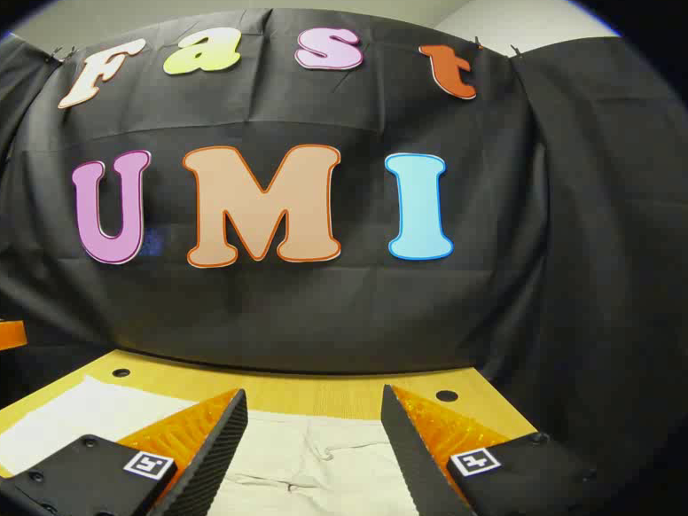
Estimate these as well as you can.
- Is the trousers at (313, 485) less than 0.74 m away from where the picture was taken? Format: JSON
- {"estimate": true}
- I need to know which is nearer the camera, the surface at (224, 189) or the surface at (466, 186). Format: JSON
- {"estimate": "surface at (224, 189)"}
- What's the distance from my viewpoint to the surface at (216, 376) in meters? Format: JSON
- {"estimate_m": 0.640}
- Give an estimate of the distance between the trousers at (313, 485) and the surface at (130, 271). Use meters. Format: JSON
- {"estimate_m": 0.700}
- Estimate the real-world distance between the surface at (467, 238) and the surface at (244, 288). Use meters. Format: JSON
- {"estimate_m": 0.584}
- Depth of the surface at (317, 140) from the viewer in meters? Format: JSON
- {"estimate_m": 0.643}
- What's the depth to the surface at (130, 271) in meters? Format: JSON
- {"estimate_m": 0.598}
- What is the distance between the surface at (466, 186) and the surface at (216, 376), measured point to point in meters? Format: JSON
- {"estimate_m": 0.882}
